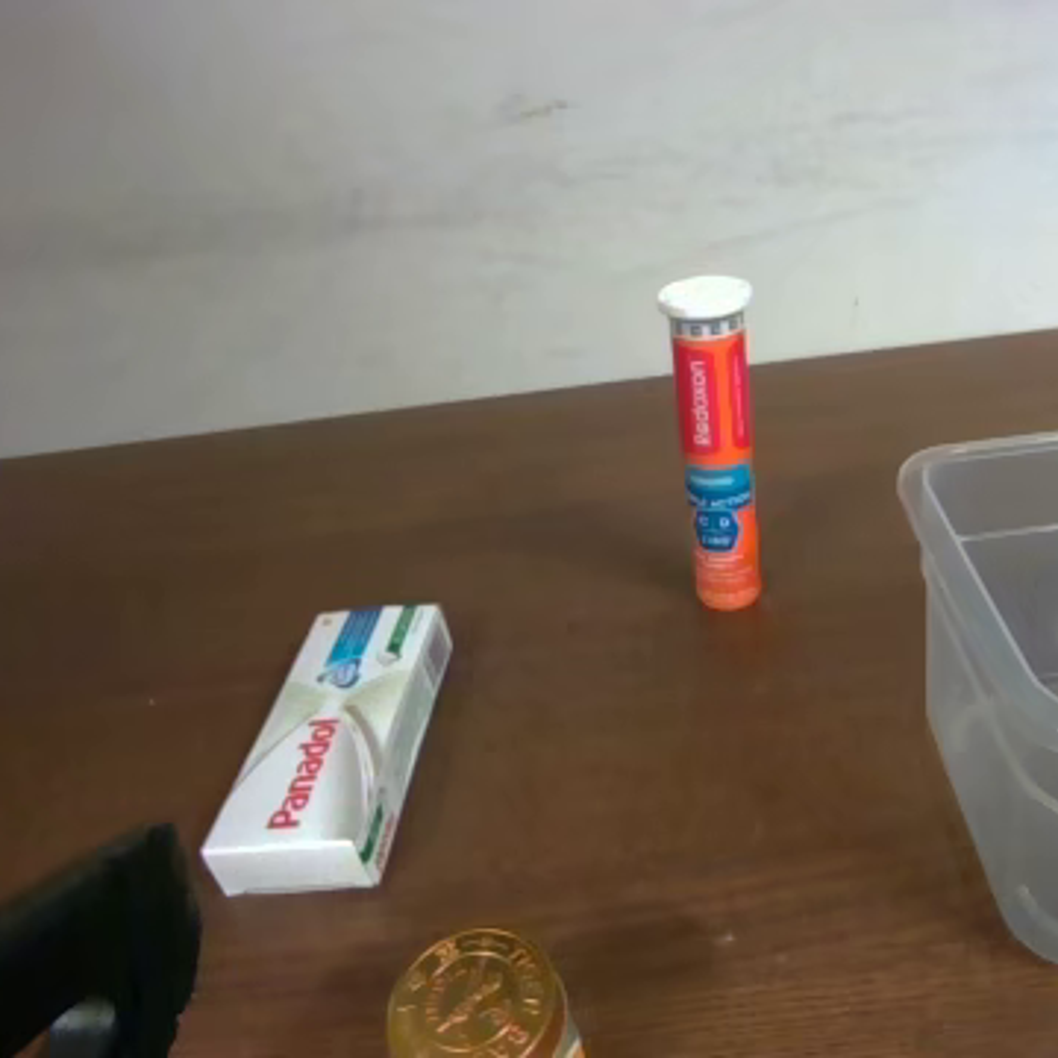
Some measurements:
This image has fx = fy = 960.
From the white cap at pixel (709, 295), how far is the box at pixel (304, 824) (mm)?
About 222 mm.
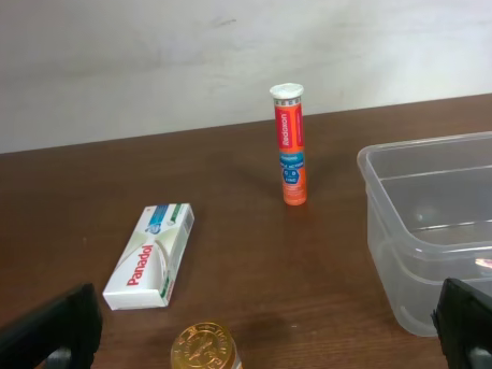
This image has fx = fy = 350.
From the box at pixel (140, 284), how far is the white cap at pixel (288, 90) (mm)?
About 220 mm.
